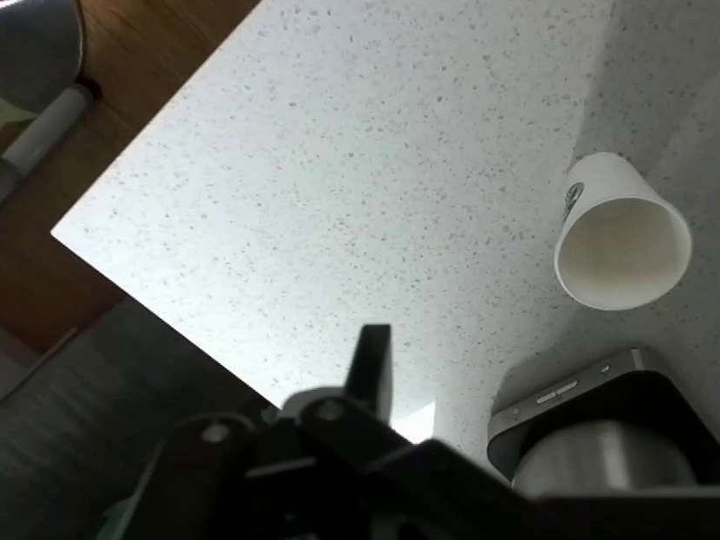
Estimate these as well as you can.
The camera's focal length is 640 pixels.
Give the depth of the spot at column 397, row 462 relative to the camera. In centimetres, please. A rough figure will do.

Roughly 9 cm from the viewpoint.

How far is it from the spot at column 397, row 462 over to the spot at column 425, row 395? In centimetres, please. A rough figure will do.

The distance is about 49 cm.

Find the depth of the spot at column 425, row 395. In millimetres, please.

568 mm, roughly.

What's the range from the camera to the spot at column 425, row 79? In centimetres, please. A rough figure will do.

Roughly 42 cm.

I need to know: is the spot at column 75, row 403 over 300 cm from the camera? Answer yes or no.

No.

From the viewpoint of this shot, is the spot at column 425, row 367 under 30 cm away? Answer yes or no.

No.

